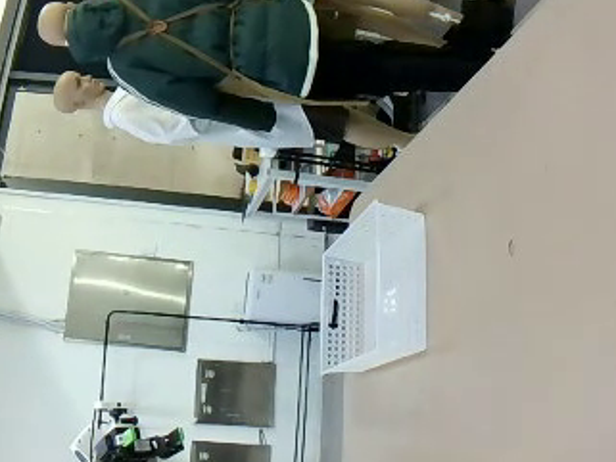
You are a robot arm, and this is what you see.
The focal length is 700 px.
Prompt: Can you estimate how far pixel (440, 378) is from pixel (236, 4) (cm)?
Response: About 161.7 cm.

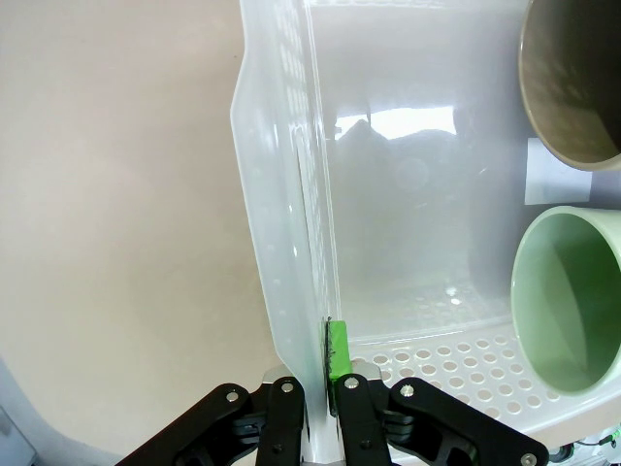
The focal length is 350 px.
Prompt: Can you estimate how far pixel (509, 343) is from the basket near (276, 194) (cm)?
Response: About 19.2 cm.

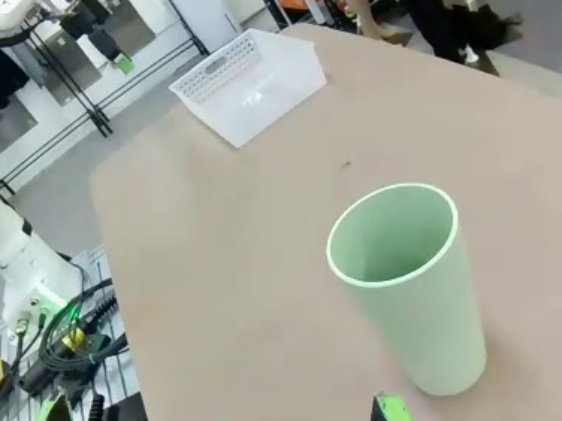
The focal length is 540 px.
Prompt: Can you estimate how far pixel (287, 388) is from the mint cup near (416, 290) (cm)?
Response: About 21.8 cm.

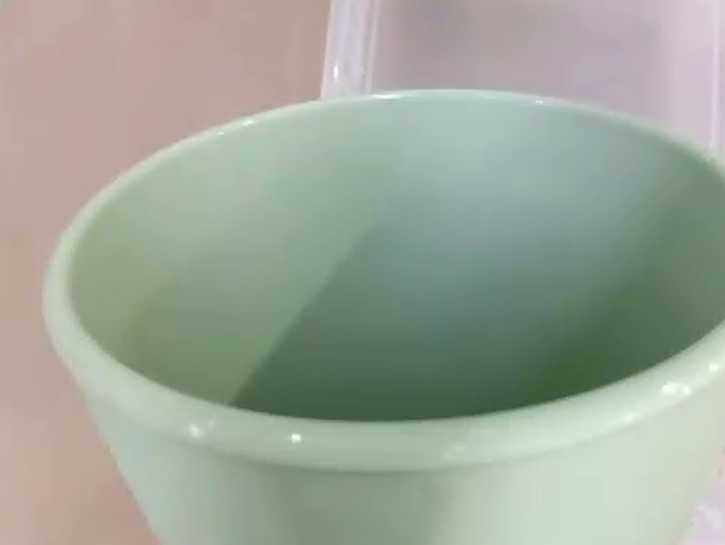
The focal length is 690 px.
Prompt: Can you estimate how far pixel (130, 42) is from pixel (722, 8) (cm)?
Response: About 32.1 cm.

